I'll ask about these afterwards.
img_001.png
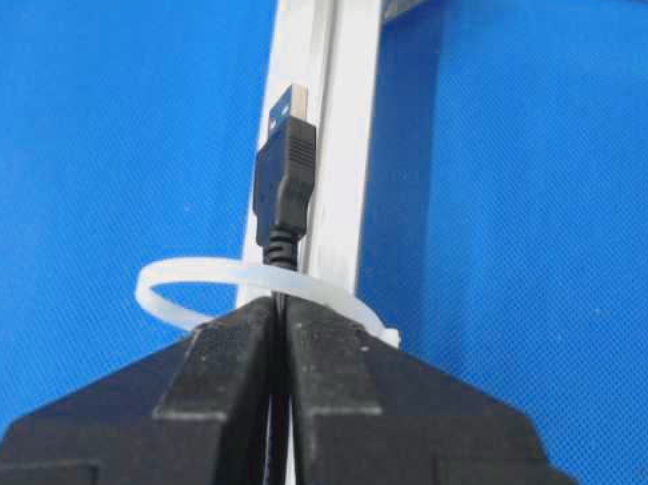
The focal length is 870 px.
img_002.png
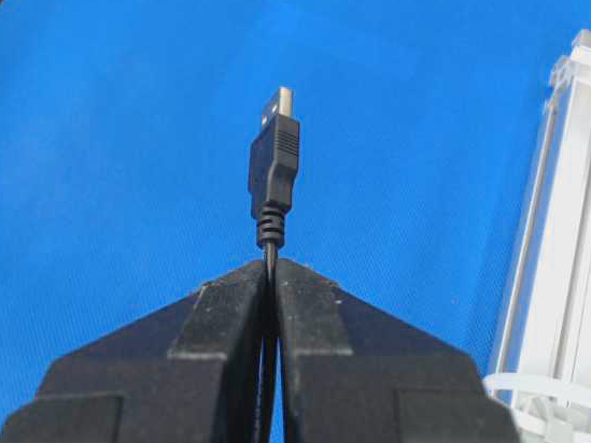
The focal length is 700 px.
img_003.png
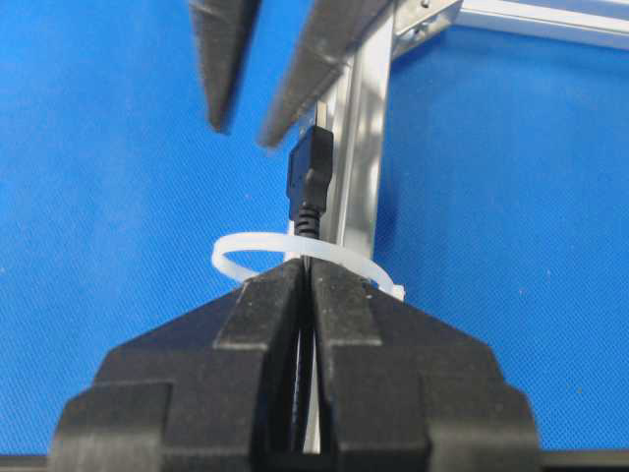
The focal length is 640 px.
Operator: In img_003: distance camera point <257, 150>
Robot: ~25.2 cm.
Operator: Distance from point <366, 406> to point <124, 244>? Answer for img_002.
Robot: ~19.8 cm.
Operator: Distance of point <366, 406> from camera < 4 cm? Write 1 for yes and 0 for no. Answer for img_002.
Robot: 0
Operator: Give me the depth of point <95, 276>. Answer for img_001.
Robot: ~23.2 cm.
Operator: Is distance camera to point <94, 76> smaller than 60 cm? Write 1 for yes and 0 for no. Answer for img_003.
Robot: 1
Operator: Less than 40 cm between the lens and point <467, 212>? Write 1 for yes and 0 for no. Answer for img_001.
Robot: 1
